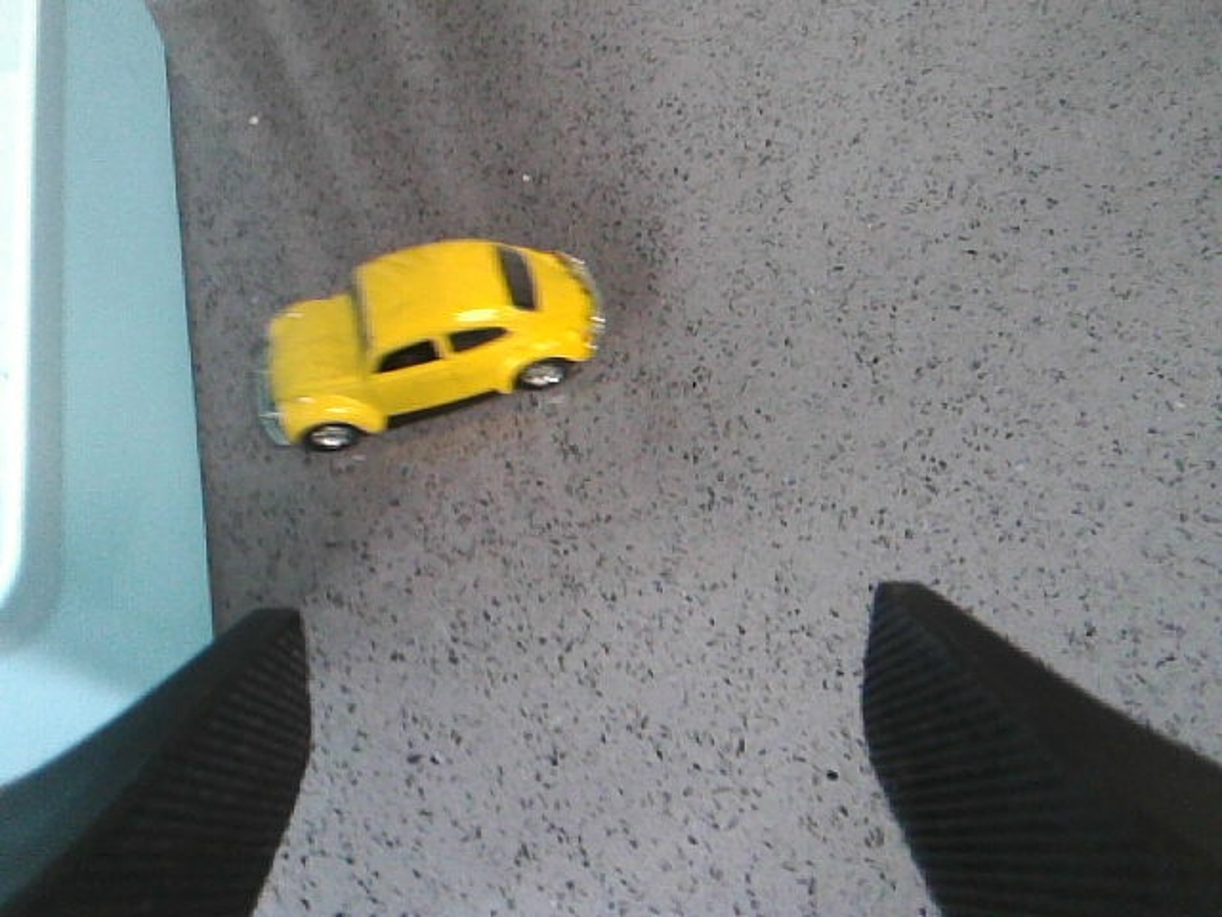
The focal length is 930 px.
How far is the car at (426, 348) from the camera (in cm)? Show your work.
Physical size ~ 4.8 cm
Edge pixels: (398, 252), (444, 406)
Size in pixels = sqrt((444 - 398)**2 + (406 - 252)**2) = 161 px
Depth = focal length * physical size / size in pixels = 930 * 4.8 / 161 = 27.7 cm
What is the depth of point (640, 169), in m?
0.342
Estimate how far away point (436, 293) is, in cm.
26.1
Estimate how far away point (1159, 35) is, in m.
0.349
